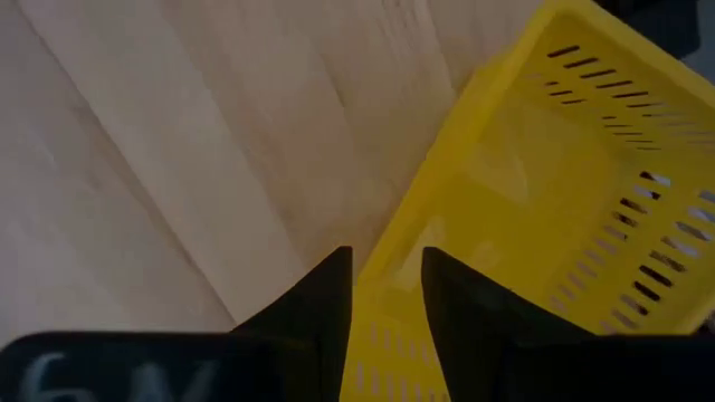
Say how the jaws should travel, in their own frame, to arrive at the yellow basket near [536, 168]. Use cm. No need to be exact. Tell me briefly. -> 8cm right, 1cm up and 9cm forward, relative to the hand.
